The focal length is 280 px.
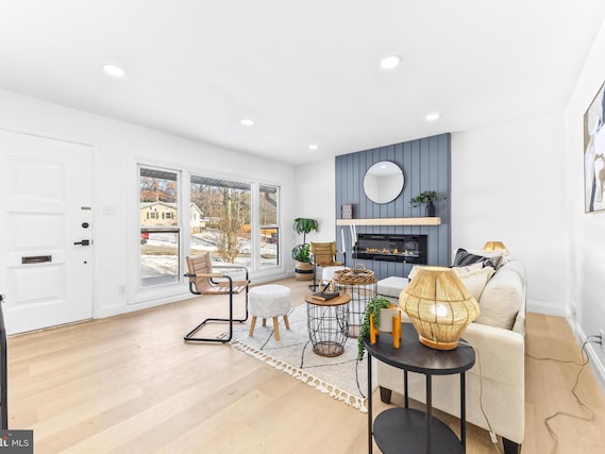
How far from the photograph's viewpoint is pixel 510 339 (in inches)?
51.6

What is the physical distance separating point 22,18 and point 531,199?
5014mm

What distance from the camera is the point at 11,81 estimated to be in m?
2.53

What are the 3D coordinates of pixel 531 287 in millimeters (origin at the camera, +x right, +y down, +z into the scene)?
(2840, 753, 3543)

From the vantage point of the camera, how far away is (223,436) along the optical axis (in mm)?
1498

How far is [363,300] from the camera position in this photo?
4.05 m

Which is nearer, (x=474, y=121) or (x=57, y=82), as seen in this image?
(x=57, y=82)

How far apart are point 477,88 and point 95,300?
15.4 ft

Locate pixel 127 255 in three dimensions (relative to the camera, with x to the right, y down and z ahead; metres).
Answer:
(-2.23, 0.36, 3.56)

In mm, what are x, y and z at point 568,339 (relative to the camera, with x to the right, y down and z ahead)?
(2497, 1059, 2682)

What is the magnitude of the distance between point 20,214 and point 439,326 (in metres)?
3.82

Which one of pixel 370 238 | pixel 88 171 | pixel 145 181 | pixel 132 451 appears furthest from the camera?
pixel 370 238

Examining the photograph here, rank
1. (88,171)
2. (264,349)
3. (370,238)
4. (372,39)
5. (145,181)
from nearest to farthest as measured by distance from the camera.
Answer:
(372,39), (264,349), (88,171), (145,181), (370,238)

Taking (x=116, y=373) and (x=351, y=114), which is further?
(x=351, y=114)

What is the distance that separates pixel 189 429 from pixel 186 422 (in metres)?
0.06

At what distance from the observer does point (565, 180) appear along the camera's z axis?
3312 millimetres

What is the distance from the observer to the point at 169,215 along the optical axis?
405 cm

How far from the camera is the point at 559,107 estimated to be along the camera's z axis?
3203 millimetres

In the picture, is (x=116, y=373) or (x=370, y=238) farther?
(x=370, y=238)

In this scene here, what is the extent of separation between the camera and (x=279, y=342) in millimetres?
2604

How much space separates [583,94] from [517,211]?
1509 mm

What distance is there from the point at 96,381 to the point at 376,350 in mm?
2038

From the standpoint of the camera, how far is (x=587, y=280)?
2395mm
